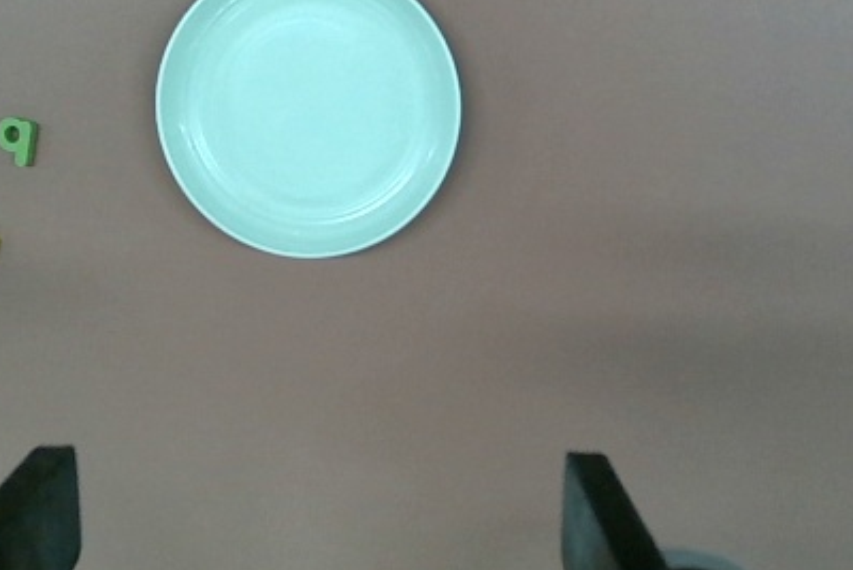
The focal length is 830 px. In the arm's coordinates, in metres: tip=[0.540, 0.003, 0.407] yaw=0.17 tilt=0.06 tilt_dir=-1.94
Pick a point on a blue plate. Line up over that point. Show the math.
Blue plate: at (308, 103)
Where the gripper would land: (379, 158)
Offset right in the image ≈ -0.048 m
Offset up in the image ≈ 0.038 m
Image right, in the arm's axes = (cos(yaw), sin(yaw)) = (cos(0.17), sin(0.17)) = (0.986, 0.169)
Image up, in the arm's axes = (-sin(yaw), cos(yaw)) = (-0.169, 0.986)
Move = offset right × image right + offset up × image up = -0.048 × (0.986, 0.169) + 0.038 × (-0.169, 0.986) = (-0.054, 0.029) m
New position = tip + move = (0.540, 0.003) + (-0.054, 0.029) = (0.486, 0.032) m
Distance to move = √((-0.054)² + 0.029²) = 0.061 m
Lined up before the move (within 0.02 m)? 0.061 ≥ 0.02, so no
